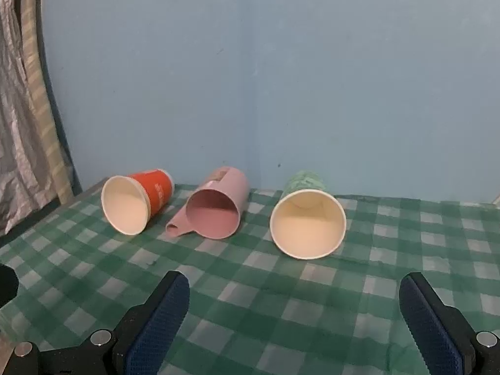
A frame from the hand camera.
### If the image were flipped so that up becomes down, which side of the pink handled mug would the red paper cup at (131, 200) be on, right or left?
left

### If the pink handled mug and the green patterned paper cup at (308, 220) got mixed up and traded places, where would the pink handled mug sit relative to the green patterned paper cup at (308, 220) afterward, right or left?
right

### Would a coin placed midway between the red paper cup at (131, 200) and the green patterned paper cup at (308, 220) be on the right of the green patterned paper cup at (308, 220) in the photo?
no

